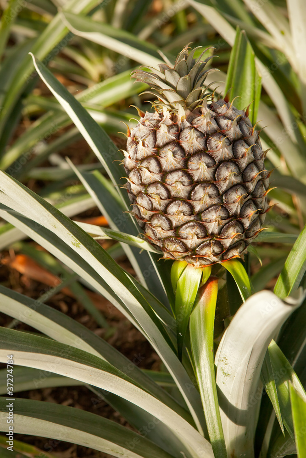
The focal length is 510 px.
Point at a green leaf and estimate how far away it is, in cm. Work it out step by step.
Location: (86, 126)
Edge pixels: (31, 54), (126, 201)
Span in pixels = sqrt((126 - 31)**2 + (201 - 54)**2) = 175 px
Physical span ~ 17.1 cm
Depth = focal length * physical span / span in pixels = 510 * 17.1 / 175 = 49.8 cm
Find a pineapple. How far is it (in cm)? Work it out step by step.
Location: (195, 169)
Edge pixels: (178, 55), (213, 262)
Span in pixels = sqrt((213 - 178)**2 + (262 - 55)**2) = 210 px
Physical span ~ 17.9 cm
Depth = focal length * physical span / span in pixels = 510 * 17.9 / 210 = 43.5 cm
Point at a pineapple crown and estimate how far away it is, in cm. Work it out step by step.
Location: (177, 79)
Edge pixels: (144, 92), (215, 68)
Span in pixels = sqrt((215 - 144)**2 + (92 - 68)**2) = 75 px
Physical span ~ 6.5 cm
Depth = focal length * physical span / span in pixels = 510 * 6.5 / 75 = 44.2 cm
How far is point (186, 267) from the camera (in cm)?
46.2
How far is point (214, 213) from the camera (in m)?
0.426
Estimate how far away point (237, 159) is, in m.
0.424
